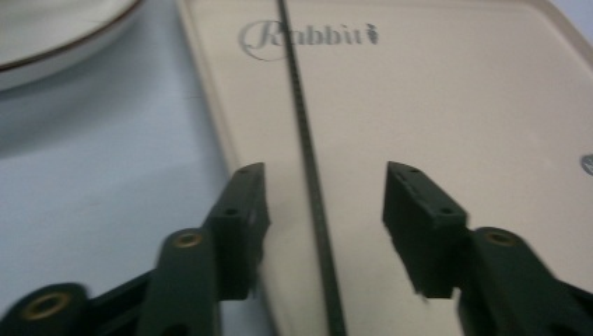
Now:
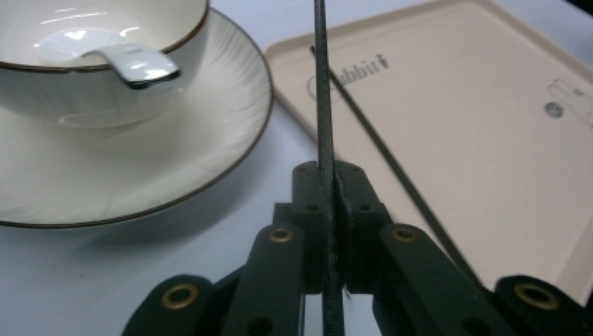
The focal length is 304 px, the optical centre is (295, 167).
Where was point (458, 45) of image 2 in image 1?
[489, 48]
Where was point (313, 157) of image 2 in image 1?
[196, 120]
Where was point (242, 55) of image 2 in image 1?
out of view
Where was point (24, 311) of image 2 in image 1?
out of view
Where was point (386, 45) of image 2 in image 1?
[387, 17]
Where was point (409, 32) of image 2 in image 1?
[427, 13]
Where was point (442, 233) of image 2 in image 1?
[339, 286]
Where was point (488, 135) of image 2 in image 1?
[482, 169]
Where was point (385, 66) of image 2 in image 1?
[372, 40]
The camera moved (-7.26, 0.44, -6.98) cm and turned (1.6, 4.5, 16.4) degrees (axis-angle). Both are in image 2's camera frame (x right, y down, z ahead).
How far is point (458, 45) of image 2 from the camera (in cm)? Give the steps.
Same point in image 1: (489, 48)
Lens distortion: small
With the camera's turn undone = (489, 48) rotated by (-1.6, -4.5, -16.4) degrees = (418, 18)
Shift in x = 418 - 458 = -40 px
Pixels from centre = 418 - 295 = 123 px
Depth = (focal length * move right - pixels from centre * move ahead) / shift = (304 * (-7.26) - 123 * (-6.98)) / (-40) = (-2207.04 - (-858.54)) / (-40) = -1348.5 / (-40) = 33.7 cm
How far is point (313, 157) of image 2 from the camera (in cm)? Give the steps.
Same point in image 1: (196, 120)
Lens distortion: small
With the camera's turn undone = (196, 120) rotated by (-1.6, -4.5, -16.4) degrees = (161, 161)
Shift in x = 161 - 313 = -152 px
Pixels from centre = 161 - 295 = -134 px
Depth = (focal length * move right - pixels from centre * move ahead) / shift = (304 * (-7.26) - (-134) * (-6.98)) / (-152) = (-2207.04 - 935.32) / (-152) = -3142.36 / (-152) = 20.7 cm
